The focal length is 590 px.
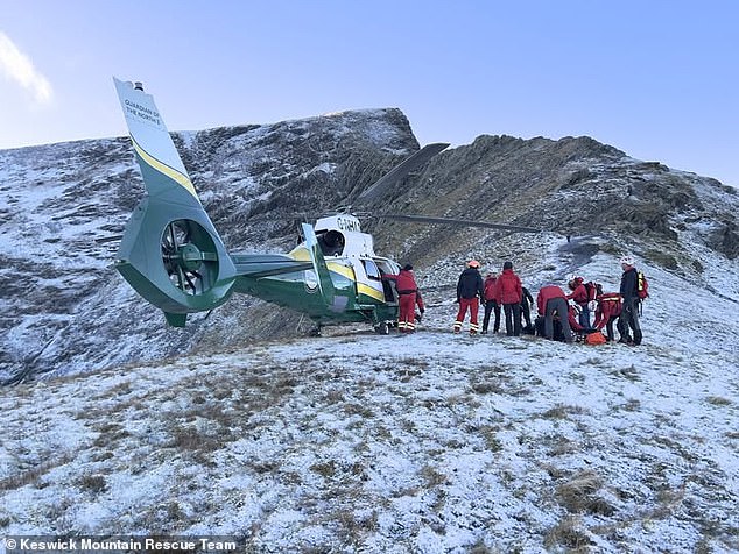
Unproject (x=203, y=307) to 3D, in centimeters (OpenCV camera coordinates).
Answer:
(-267, 50, 948)

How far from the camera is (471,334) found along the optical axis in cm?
1312

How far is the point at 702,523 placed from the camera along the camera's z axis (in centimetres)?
513

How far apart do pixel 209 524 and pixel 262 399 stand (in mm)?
3125

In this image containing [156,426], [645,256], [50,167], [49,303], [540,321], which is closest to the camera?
[156,426]

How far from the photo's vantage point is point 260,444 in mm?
6711

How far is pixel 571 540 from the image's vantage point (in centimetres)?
484

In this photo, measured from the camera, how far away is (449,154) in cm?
4197

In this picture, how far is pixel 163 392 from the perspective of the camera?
342 inches

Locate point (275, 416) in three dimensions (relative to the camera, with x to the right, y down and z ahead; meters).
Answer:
(-1.19, 1.77, 7.50)

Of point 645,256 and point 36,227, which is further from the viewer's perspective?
point 36,227

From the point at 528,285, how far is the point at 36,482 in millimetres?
14781

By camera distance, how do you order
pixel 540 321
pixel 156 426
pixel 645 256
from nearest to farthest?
pixel 156 426 < pixel 540 321 < pixel 645 256

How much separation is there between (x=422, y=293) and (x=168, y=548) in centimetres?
1697

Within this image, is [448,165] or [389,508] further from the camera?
[448,165]

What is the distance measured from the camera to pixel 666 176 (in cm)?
2875

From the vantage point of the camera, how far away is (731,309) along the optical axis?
707 inches

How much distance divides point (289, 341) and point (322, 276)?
6.81ft

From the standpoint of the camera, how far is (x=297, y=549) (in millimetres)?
4789

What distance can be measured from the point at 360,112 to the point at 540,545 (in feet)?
191

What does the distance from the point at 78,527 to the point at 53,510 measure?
41 cm

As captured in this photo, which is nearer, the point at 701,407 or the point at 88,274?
the point at 701,407

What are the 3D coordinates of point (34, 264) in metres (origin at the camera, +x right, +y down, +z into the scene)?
(-23.69, -0.87, 41.78)
